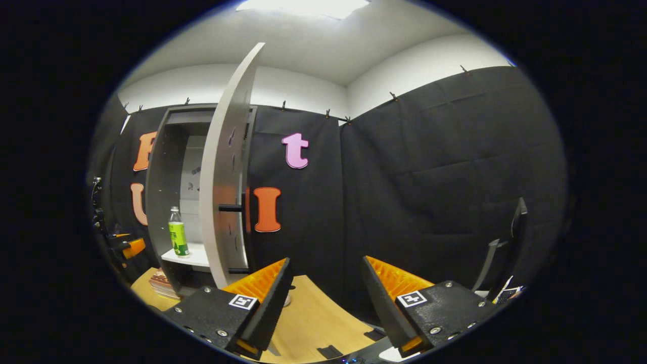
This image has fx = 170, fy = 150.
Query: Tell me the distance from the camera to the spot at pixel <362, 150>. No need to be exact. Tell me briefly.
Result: The spot at pixel <362, 150> sits 1163 millimeters from the camera.
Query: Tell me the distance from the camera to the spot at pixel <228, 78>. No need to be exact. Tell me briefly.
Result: The spot at pixel <228, 78> sits 1336 millimeters from the camera.
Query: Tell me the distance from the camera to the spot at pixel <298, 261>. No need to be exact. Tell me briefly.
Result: The spot at pixel <298, 261> sits 909 millimeters from the camera.
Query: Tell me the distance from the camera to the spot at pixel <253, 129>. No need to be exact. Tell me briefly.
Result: The spot at pixel <253, 129> sits 550 millimeters from the camera.
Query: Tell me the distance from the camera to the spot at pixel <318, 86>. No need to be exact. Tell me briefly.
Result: The spot at pixel <318, 86> sits 2054 millimeters from the camera.
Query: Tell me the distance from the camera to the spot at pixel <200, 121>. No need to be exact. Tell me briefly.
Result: The spot at pixel <200, 121> sits 457 millimeters from the camera.
